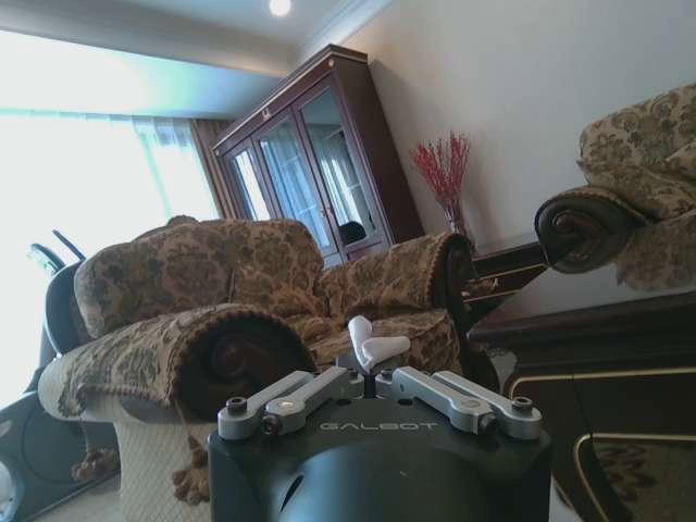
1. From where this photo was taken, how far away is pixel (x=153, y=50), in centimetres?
about 268.3 cm
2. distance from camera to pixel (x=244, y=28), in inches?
about 121.7 in
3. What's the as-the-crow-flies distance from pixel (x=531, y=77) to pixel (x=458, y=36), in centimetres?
about 55.1 cm
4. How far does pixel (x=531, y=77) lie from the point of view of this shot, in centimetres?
about 244.4 cm
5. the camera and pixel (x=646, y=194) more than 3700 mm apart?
nope
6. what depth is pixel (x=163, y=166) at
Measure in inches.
about 141.0 in
